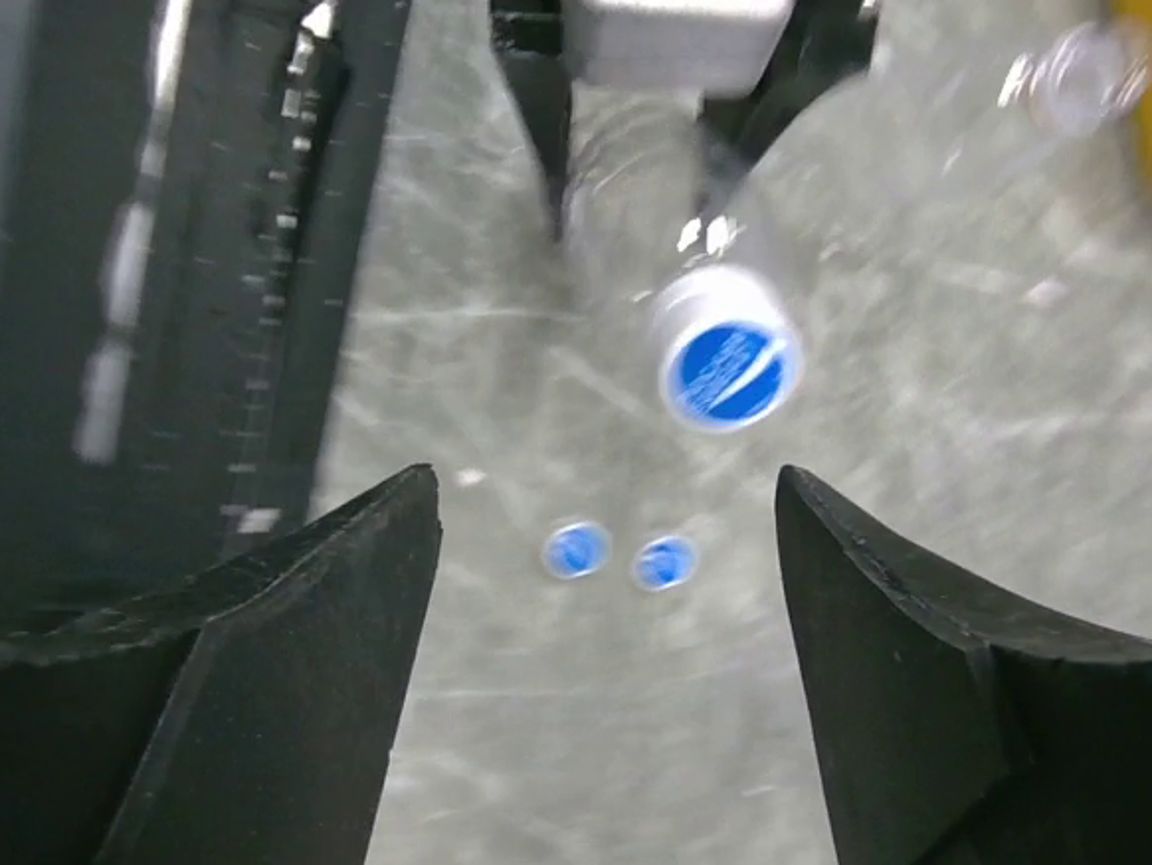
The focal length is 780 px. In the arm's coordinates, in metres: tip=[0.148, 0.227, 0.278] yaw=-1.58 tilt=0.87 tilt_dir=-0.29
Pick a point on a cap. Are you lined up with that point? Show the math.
Cap: pixel (725, 335)
Spot straight below the gripper: (467, 401)
Gap right in the picture ≈ 0.027 m
Gap up in the picture ≈ 0.029 m
Picture right, in the arm's axes = (cos(yaw), sin(yaw)) = (cos(-1.58), sin(-1.58)) = (-0.009, -1.000)
Picture up, in the arm's axes = (-sin(yaw), cos(yaw)) = (1.000, -0.009)
Move = gap right × picture right + gap up × picture up = 0.027 × (-0.009, -1.000) + 0.029 × (1.000, -0.009) = (0.029, -0.027) m
Goal = tip + move = (0.148, 0.227) + (0.029, -0.027) = (0.177, 0.200) m
Distance to move = √(0.029² + (-0.027)²) = 0.040 m
Lined up (within 0.02 m)? 0.040 ≥ 0.02, so no
